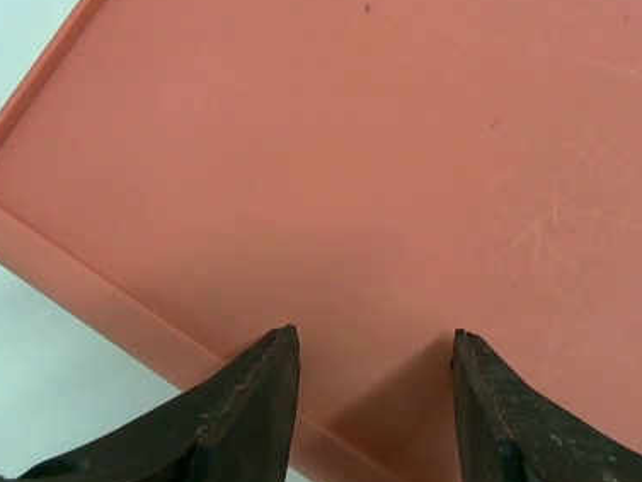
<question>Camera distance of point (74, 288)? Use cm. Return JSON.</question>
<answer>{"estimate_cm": 15.8}</answer>
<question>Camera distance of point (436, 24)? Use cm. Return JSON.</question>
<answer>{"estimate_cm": 15.4}</answer>
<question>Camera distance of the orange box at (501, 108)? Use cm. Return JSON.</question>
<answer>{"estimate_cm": 15.0}</answer>
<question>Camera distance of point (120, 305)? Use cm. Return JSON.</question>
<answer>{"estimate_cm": 15.5}</answer>
